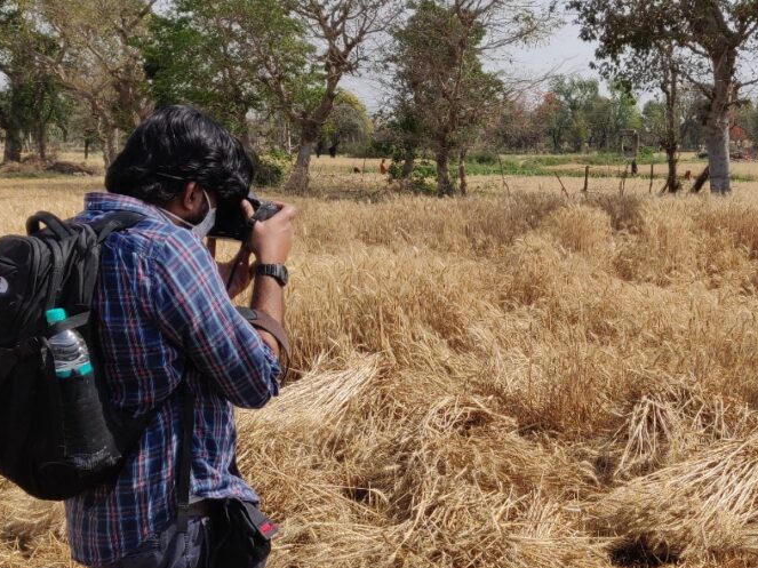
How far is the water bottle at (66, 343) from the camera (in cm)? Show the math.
Opposite edges: (56, 307), (76, 377)
True span ≈ 13.2 cm
Span in pixels = √((76 − 56)² + (377 − 307)²) = 73 px
Focal length ≈ 810 px
Distance = focal length × true span / span in pixels = 810 × 13.2 / 73 = 146.5 cm
